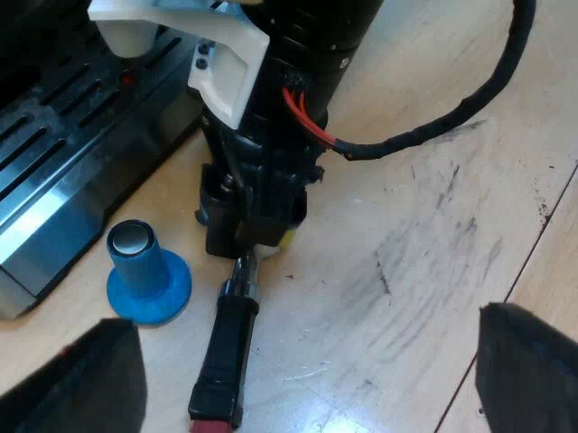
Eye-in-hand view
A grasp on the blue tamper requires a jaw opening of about 48 millimetres.
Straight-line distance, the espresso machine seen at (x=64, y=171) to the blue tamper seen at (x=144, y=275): 81 millimetres.
